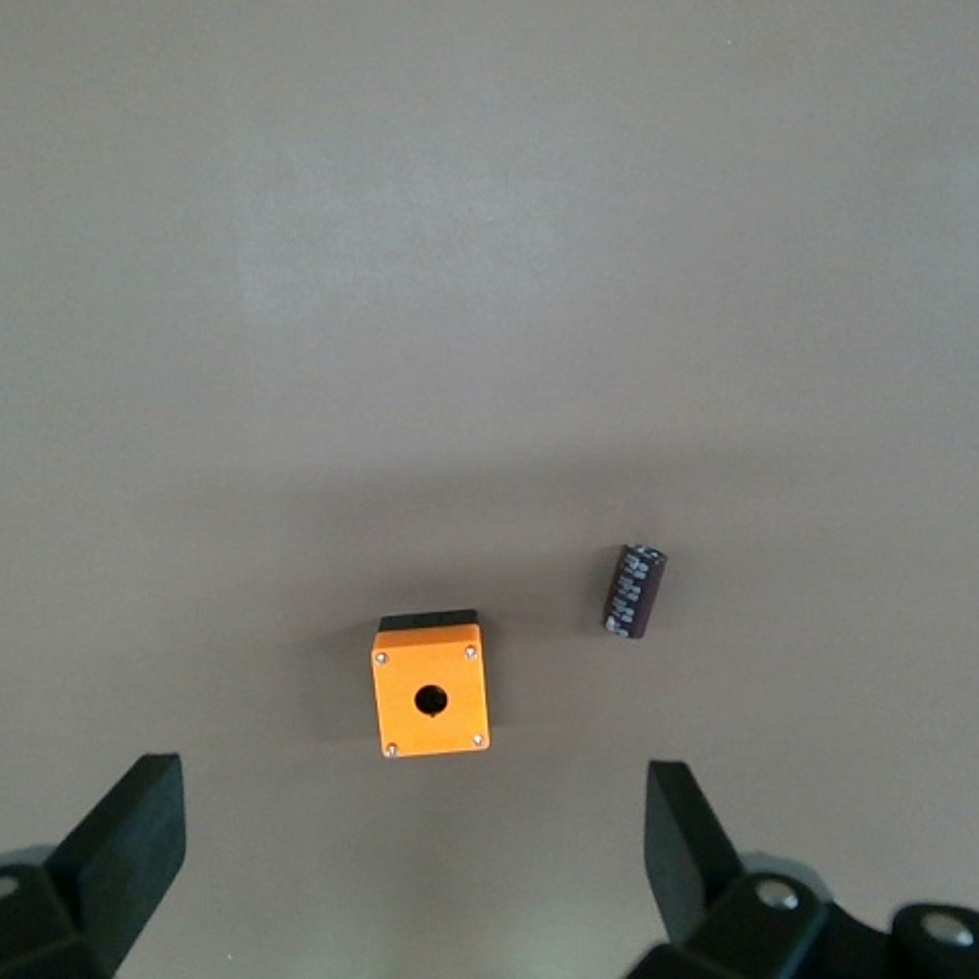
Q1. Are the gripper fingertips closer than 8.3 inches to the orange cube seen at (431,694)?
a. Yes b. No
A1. b.

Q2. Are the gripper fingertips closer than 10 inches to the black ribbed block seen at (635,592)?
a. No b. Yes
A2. a.

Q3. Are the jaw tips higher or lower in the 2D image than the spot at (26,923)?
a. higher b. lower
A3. a.

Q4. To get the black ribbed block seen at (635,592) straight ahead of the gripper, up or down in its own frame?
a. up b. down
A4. b.

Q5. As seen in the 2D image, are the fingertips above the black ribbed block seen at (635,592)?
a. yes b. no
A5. b.

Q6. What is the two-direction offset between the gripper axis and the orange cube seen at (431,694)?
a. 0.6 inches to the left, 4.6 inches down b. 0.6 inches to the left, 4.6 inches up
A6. a.

